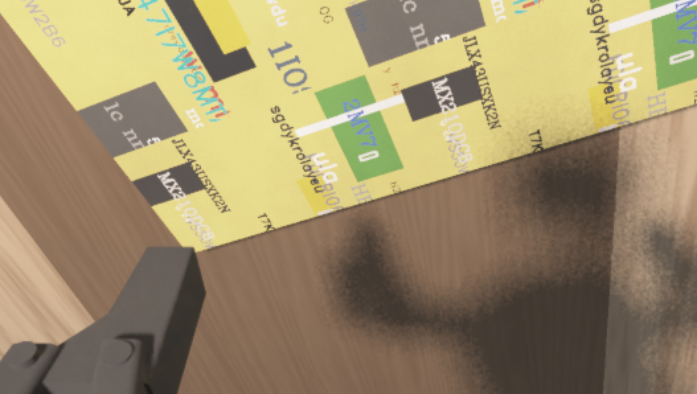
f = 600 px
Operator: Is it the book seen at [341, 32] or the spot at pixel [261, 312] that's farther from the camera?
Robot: The spot at pixel [261, 312]
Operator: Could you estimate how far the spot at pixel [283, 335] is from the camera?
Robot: 34.3 cm
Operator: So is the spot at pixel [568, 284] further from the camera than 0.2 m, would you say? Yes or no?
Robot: Yes
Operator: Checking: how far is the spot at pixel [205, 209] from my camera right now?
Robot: 26.5 cm
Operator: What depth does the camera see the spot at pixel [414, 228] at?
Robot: 29.0 cm
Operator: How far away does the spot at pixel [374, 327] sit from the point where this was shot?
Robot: 33.6 cm
